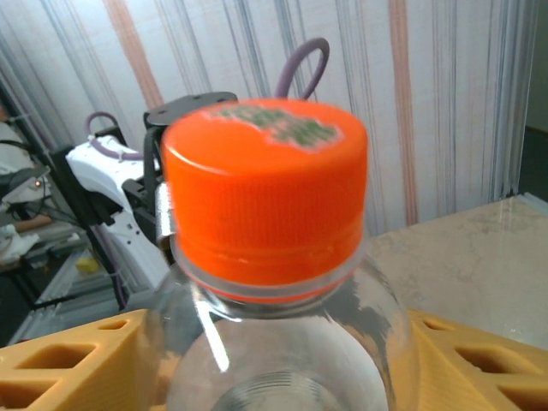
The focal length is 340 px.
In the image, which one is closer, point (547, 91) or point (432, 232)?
point (432, 232)

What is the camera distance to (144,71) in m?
0.67

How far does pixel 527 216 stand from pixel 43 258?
57.46 inches

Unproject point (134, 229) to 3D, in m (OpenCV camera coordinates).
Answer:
(-0.199, 0.037, 0.488)

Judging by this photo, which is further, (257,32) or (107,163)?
(257,32)

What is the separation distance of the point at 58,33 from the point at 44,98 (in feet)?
0.43

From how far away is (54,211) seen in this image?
71.7cm

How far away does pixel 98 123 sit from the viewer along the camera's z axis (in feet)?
2.33

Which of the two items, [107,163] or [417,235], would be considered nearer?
[107,163]

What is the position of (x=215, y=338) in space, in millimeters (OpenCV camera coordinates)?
(-11, 27, 67)

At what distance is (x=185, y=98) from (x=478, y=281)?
0.64m

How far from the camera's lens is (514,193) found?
0.85 metres

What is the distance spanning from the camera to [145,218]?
270mm

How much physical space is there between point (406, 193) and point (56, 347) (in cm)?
88.4

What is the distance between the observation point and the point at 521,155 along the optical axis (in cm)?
81.5

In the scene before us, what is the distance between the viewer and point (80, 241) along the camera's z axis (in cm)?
118.4

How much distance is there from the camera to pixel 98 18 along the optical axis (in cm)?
62.3

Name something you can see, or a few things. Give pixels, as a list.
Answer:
- orange cap (265,197)
